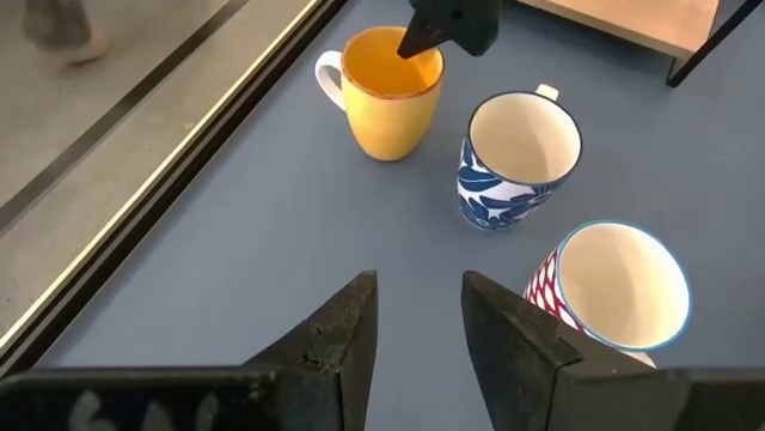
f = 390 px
Does hugging the right side of the frame give more or less clearance from the red-and-white patterned mug at [610, 281] than hugging the left side? Answer: Less
Should a person facing the camera turn right to look at the red-and-white patterned mug at [610, 281]? Answer: No
